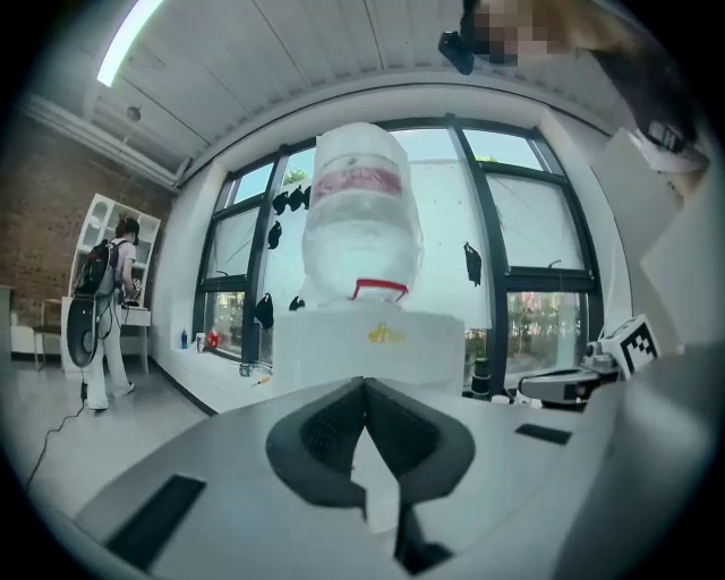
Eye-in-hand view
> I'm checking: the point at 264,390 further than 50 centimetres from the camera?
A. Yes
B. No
A.
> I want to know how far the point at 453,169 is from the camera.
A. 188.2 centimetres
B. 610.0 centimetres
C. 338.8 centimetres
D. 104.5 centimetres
D.
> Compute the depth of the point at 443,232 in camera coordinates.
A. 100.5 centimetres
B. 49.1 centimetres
A.
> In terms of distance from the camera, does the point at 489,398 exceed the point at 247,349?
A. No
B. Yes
A.
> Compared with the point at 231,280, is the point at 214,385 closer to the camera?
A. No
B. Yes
B.
